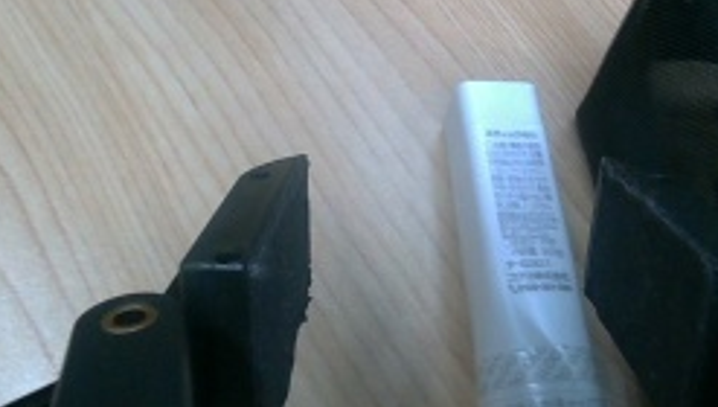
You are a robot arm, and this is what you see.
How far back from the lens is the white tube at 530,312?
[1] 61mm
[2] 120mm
[2] 120mm
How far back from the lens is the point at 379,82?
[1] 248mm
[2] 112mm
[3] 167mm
[3] 167mm
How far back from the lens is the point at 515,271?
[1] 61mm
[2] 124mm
[2] 124mm
